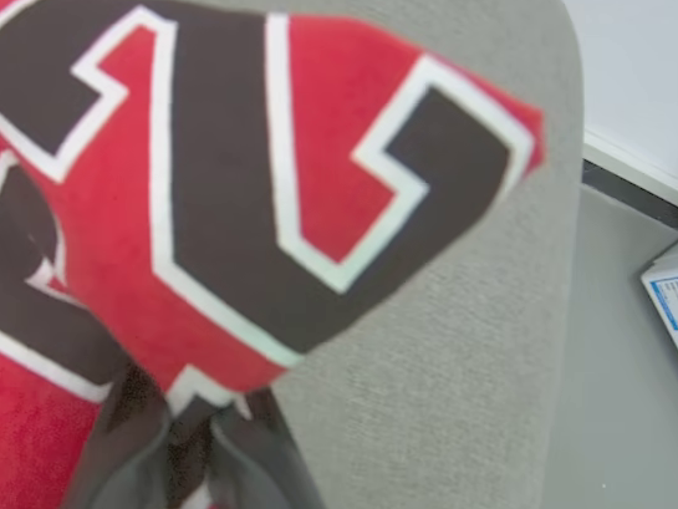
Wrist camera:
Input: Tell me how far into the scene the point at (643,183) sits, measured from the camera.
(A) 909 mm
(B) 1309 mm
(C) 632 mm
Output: A
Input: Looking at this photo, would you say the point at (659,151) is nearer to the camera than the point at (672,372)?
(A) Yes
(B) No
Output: A
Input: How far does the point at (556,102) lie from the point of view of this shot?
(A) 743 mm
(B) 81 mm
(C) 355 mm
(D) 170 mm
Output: C
